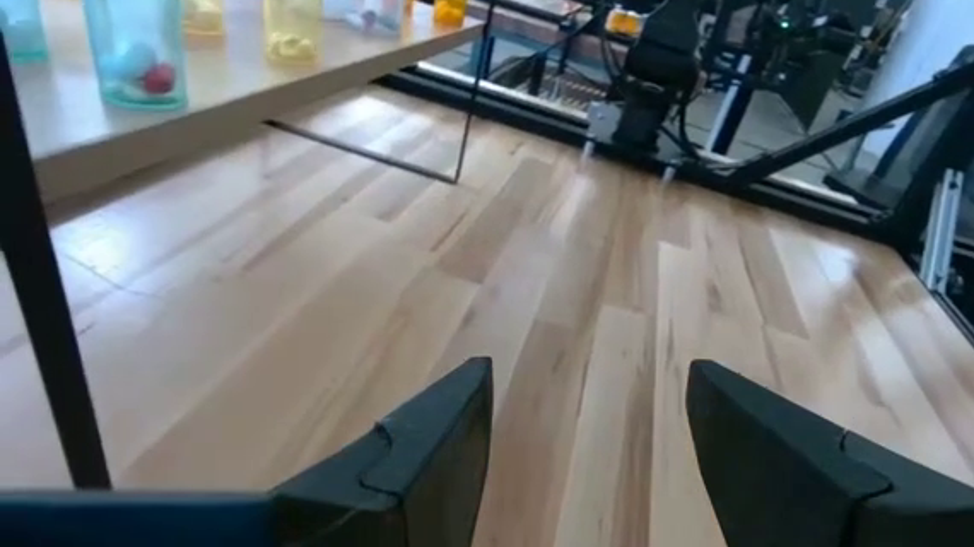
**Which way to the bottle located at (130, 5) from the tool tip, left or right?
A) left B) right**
A

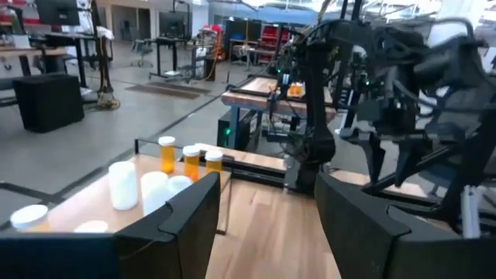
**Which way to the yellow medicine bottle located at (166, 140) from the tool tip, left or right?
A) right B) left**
B

